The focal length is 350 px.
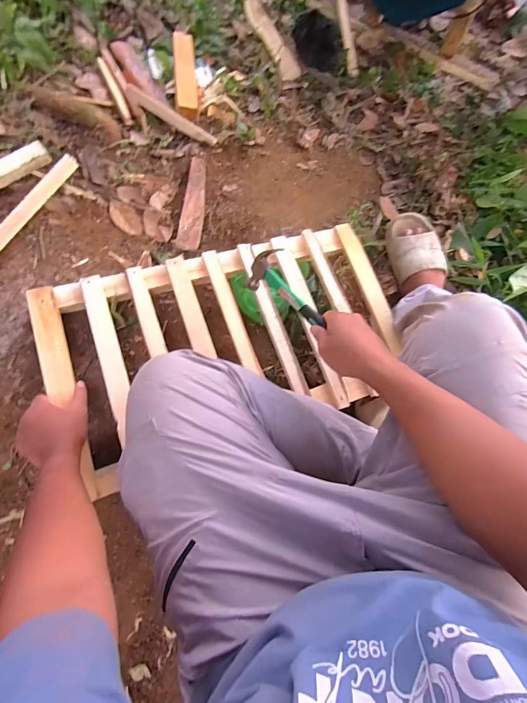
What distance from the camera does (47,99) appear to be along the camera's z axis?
2.604 ft

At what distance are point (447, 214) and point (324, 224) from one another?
38.4cm

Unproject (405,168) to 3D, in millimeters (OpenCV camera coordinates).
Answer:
(467, -602, 1151)

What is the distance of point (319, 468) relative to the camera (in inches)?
21.85

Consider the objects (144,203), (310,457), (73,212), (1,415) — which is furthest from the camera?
(144,203)

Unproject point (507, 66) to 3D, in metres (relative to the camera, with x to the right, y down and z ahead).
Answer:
(0.918, -1.072, 1.317)

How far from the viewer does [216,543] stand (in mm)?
406

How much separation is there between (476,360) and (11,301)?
79.2cm

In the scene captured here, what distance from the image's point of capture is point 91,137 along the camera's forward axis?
0.840m

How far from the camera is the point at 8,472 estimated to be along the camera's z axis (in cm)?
62.8

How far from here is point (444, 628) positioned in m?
0.235

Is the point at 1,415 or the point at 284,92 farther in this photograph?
the point at 284,92

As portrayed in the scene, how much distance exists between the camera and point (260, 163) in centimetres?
103.3

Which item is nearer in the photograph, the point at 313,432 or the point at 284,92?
the point at 313,432

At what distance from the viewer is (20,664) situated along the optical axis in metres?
0.262

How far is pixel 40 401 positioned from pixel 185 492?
33.5 centimetres

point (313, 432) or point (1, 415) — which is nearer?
point (313, 432)

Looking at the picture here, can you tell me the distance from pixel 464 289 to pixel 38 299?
101.0 centimetres

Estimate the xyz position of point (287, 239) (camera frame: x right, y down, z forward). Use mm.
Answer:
(54, -254, 794)

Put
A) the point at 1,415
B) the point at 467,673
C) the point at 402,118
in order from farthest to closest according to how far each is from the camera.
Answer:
the point at 402,118 → the point at 1,415 → the point at 467,673

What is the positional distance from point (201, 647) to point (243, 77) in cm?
150.6

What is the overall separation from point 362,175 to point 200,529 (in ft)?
3.761

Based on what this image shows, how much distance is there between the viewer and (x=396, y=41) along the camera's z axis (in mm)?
1336
